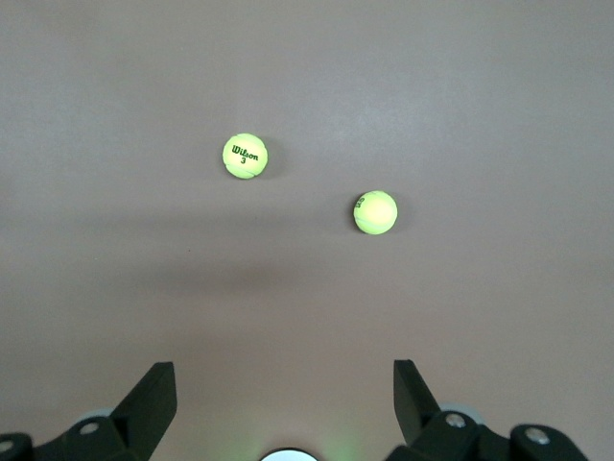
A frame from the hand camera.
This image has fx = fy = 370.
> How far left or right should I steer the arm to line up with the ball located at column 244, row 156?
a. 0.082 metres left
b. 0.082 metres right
a
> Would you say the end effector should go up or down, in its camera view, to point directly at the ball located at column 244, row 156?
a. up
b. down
a
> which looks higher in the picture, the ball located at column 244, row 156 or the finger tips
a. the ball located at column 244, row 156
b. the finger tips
a
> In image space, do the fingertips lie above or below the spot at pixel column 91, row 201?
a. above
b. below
b
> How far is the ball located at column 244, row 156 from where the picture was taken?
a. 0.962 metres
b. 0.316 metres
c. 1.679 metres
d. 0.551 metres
d
